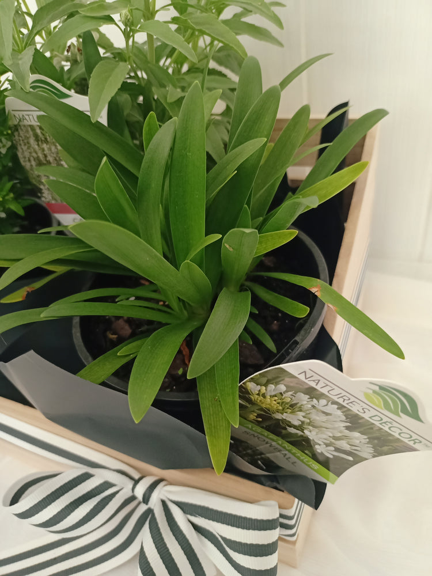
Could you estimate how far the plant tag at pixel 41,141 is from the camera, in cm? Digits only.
43.6
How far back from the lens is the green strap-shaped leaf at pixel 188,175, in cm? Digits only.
32.6
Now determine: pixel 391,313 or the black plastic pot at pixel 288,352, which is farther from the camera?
pixel 391,313
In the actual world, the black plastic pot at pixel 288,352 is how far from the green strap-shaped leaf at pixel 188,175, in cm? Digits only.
10.8
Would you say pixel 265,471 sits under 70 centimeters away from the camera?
Yep.
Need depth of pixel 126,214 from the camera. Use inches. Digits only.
13.1
